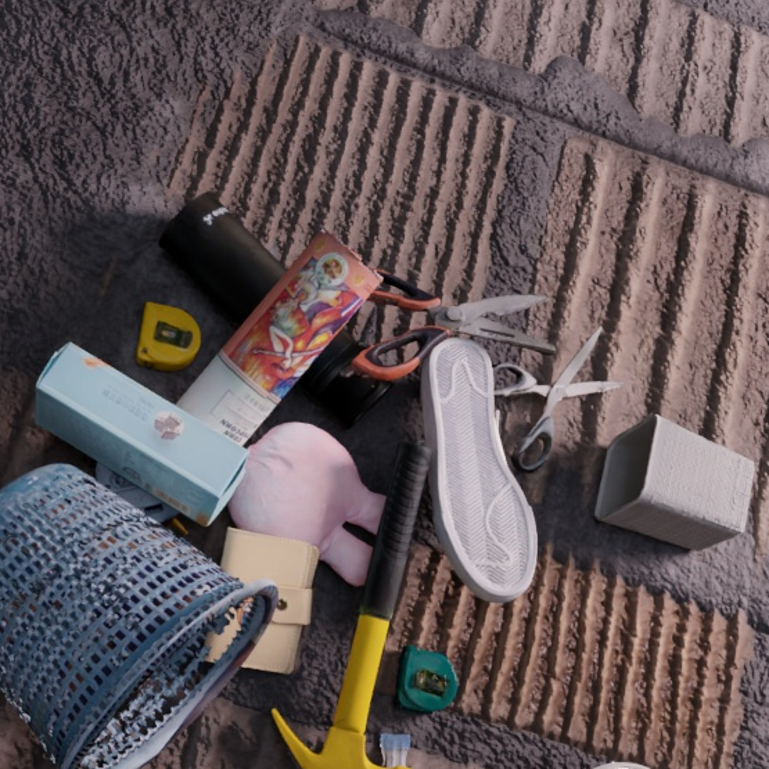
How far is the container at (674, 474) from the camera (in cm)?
119.4
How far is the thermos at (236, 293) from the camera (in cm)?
116.4
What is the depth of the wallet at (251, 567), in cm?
107.8
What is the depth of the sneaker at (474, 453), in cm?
114.1
